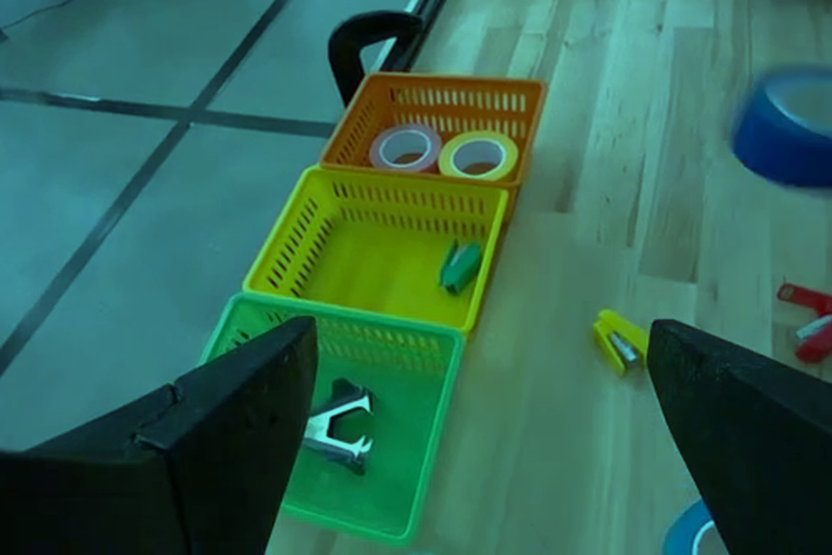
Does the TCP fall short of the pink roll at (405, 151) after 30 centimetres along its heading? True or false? true
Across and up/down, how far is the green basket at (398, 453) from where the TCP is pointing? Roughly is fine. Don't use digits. three centimetres to the left; seventeen centimetres down
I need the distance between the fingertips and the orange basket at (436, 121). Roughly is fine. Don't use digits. thirty-eight centimetres
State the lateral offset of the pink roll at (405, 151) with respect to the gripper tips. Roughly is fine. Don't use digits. four centimetres to the left
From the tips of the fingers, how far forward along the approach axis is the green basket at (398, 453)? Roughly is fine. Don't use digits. seventeen centimetres
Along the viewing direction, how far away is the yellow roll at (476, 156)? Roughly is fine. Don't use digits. forty-four centimetres
